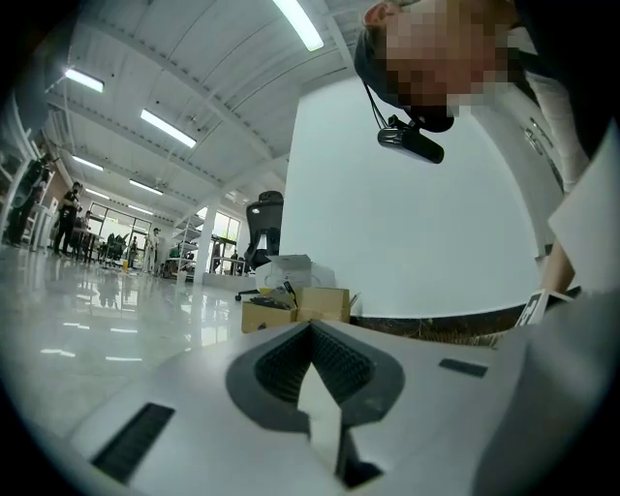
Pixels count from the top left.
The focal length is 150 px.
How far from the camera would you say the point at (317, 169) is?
Somewhere near 0.91 m.
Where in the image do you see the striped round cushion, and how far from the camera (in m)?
This image doesn't seem to have a striped round cushion in it.
